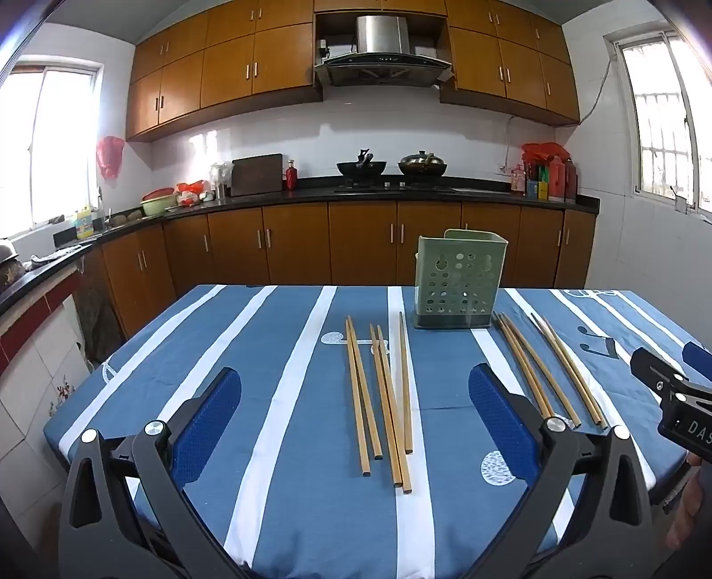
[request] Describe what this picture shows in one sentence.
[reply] A gripper with blue pads faces a table with a blue and white striped cloth, holding chopsticks and a green perforated holder, in a kitchen with brown cabinets.
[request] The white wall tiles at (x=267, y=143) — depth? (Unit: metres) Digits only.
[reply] 1.81
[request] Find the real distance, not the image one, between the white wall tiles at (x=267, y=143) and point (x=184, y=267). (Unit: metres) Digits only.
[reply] 1.10
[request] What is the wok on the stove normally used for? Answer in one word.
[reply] Cooking
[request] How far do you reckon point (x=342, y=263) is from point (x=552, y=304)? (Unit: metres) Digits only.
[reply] 1.22
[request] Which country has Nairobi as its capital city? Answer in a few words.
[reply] Kenya
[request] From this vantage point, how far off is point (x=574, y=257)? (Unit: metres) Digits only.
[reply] 1.51
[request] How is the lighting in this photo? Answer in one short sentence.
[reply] The scene is brightly lit, with the windows on both sides overexposed.
